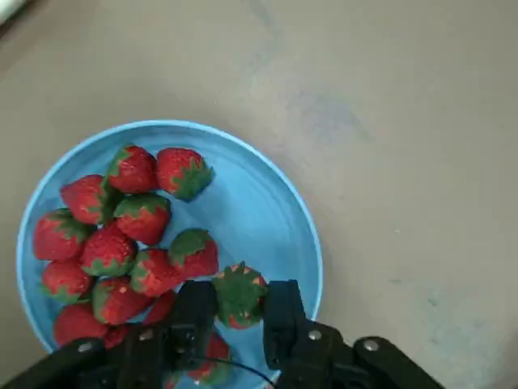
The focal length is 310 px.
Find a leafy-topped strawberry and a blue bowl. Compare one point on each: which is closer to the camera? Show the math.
Leafy-topped strawberry: at (239, 285), depth: about 14.2 cm
Blue bowl: at (254, 212), depth: about 21.6 cm
Comparison: 14.2 < 21.6
Answer: leafy-topped strawberry
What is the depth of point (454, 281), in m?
0.228
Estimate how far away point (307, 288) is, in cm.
20.9
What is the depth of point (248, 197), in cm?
21.4
